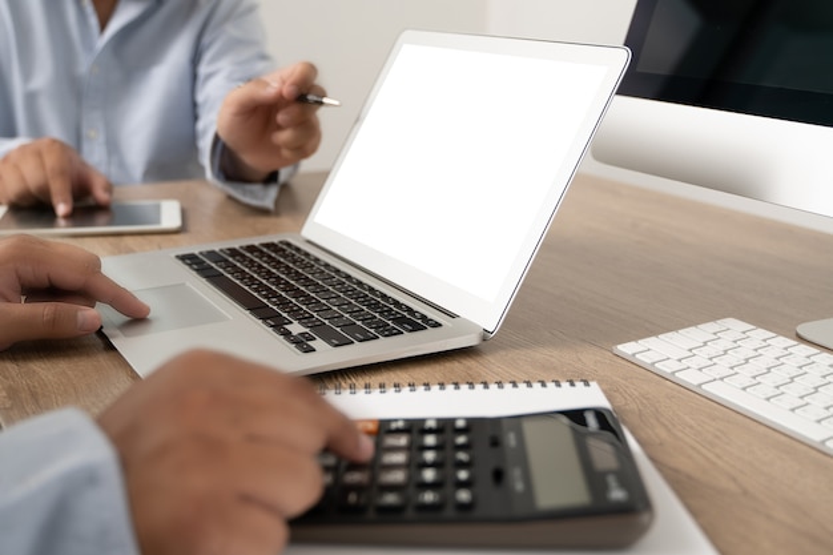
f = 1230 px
Q1. Can you see whether the laptop keyboard @ (305, 294) or the black calculator is farther from the camera?
A1. That would be the laptop keyboard.

Q2. Can you see whether pixel (827, 425) or the laptop is farther from the camera?
A2. That would be the laptop.

Q3. Can you see whether pixel (518, 461) or pixel (548, 113) is farther from the camera?
A3. That would be pixel (548, 113).

Q4. What depth would a depth sensor at the camera report for pixel (821, 340)?
A4. Approximately 0.803 meters.

Q5. how far away is the laptop keyboard @ (305, 294) from the black calculator @ (486, 486)
A5. approx 0.287 meters

Q6. Distance between pixel (548, 113) and pixel (827, 425) please
A6. It comes to 0.274 meters.

